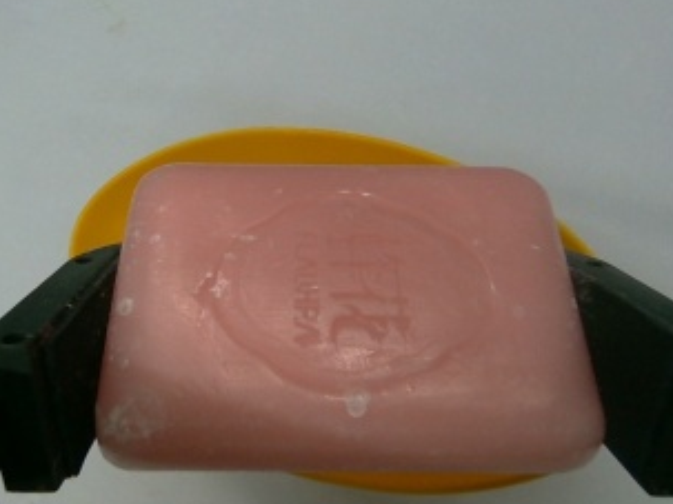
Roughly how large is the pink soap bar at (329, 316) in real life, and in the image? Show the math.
Real span ≈ 7.3 cm
Edge pixels: (113, 314), (579, 320)
Span in the image = √((579 − 113)² + (320 − 314)²) = 466 px
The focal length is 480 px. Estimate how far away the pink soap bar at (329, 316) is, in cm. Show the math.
Depth = focal length × real span ÷ span in the image = 480 × 7.3 ÷ 466 = 7.5 cm
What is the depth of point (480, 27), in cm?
19.1
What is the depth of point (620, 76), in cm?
17.4
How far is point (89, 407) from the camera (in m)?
0.075
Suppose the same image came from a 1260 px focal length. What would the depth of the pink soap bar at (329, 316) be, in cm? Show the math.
Depth = focal length × real span ÷ span in the image = 1260 × 7.3 ÷ 466 = 19.7 cm
